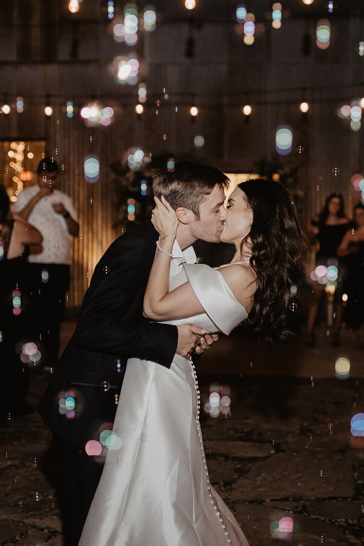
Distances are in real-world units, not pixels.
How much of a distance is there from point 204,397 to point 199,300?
310cm

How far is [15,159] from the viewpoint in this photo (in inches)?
438

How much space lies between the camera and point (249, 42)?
437 inches

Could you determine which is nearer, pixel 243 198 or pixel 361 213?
pixel 243 198

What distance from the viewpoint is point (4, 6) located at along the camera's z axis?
11.2 meters

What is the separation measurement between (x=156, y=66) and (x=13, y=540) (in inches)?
389

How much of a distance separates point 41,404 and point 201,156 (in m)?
9.38

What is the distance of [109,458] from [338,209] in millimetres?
5681

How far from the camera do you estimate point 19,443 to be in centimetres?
377

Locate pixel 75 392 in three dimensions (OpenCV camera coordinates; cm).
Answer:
(-32, 36, 187)

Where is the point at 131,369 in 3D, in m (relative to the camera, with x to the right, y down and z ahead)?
(-0.16, 0.30, 1.92)

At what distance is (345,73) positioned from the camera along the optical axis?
10.8 meters

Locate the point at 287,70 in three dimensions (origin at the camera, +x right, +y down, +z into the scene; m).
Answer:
(1.87, -3.60, 11.05)

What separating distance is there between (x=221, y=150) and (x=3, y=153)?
392 centimetres

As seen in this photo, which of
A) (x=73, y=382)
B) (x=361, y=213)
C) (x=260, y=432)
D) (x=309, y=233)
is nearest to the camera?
(x=73, y=382)

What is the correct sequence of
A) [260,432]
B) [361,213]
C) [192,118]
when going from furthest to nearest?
[192,118] > [361,213] > [260,432]

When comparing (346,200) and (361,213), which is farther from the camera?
(346,200)

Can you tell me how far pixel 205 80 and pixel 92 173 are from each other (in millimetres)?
2632

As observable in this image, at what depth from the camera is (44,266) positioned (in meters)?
5.25

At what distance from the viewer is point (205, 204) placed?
1.96 meters

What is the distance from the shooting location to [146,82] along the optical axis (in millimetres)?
11141

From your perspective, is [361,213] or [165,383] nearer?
[165,383]

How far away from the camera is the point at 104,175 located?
11.1 m
